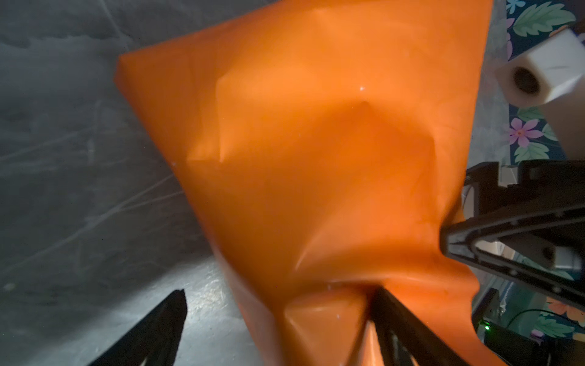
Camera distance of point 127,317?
107 mm

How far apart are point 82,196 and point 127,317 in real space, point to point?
62 mm

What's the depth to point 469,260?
115 mm

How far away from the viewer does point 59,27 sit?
89 mm

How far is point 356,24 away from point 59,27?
125 mm

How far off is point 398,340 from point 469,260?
76 mm

